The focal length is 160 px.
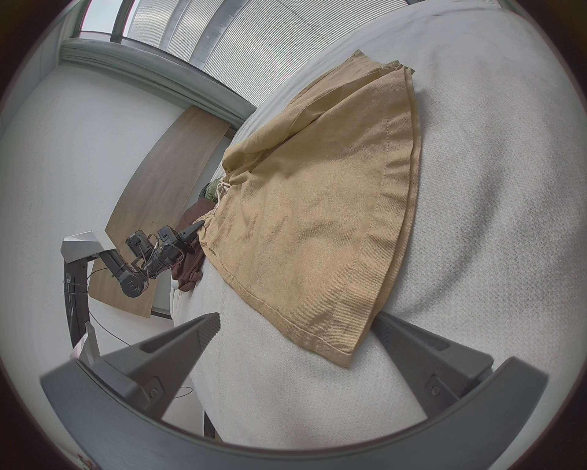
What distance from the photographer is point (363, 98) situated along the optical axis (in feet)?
0.324

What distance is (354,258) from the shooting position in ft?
0.298

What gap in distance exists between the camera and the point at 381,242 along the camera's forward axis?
0.268 feet

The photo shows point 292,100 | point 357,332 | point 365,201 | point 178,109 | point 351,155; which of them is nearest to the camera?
point 357,332

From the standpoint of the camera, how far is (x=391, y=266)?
0.074 m

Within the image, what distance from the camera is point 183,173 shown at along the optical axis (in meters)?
0.865

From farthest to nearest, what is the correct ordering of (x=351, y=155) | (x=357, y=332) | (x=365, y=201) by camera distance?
(x=351, y=155)
(x=365, y=201)
(x=357, y=332)

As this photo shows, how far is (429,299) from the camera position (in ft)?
0.178

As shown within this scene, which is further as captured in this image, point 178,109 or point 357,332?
point 178,109

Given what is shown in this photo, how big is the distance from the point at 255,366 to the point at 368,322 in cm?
10.9

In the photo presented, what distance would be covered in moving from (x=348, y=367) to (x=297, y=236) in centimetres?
10.3

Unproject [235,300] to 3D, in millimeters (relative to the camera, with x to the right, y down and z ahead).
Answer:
(-70, 81, 179)

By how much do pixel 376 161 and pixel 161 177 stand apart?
1.139 metres

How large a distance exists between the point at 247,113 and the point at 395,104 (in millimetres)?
1359

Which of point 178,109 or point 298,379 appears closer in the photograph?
point 298,379

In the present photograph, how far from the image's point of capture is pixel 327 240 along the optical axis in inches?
4.41

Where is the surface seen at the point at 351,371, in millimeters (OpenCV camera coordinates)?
(31, 72, 64)

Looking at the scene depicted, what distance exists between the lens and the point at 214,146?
102.4 cm

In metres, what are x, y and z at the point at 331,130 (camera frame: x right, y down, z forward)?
(0.037, -0.099, 0.130)

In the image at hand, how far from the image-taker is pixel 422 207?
0.070 meters

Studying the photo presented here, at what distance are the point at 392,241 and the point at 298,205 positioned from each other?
9.6cm

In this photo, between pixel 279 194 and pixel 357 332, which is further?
pixel 279 194

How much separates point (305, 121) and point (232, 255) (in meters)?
0.203
